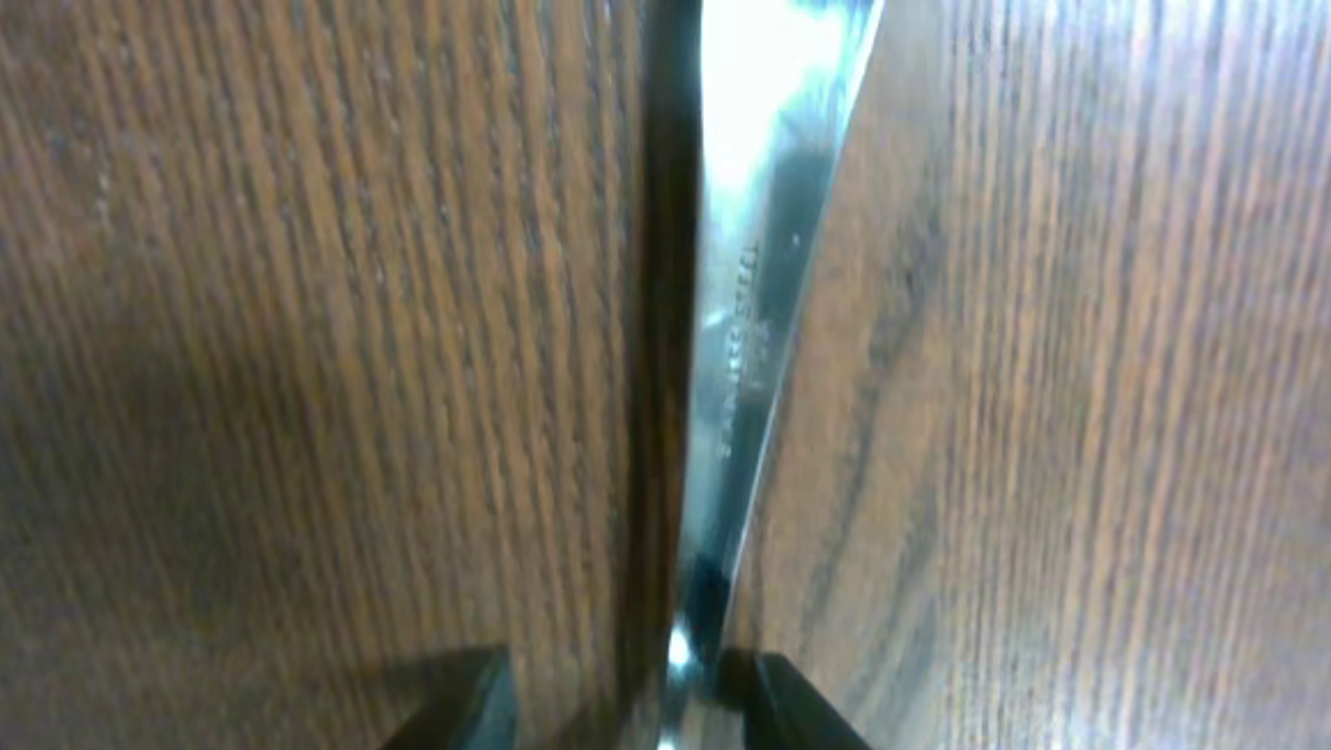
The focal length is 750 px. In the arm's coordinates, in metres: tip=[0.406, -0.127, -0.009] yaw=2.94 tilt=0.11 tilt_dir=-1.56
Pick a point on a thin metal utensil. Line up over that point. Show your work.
Thin metal utensil: at (785, 47)
Spot straight below the gripper: (621, 680)
Offset right in the picture ≈ 0.016 m
Offset up in the picture ≈ 0.074 m
Picture right, in the arm's axes = (cos(yaw), sin(yaw)) = (cos(2.94), sin(2.94)) = (-0.980, 0.200)
Picture up, in the arm's axes = (-sin(yaw), cos(yaw)) = (-0.200, -0.980)
Move = offset right × picture right + offset up × picture up = 0.016 × (-0.980, 0.200) + 0.074 × (-0.200, -0.980) = (-0.030, -0.069) m
Goal = tip + move = (0.406, -0.127) + (-0.030, -0.069) = (0.376, -0.196) m
Distance to move = √((-0.030)² + (-0.069)²) = 0.075 m
Lined up before the move (within 0.02 m)? 0.075 ≥ 0.02, so no
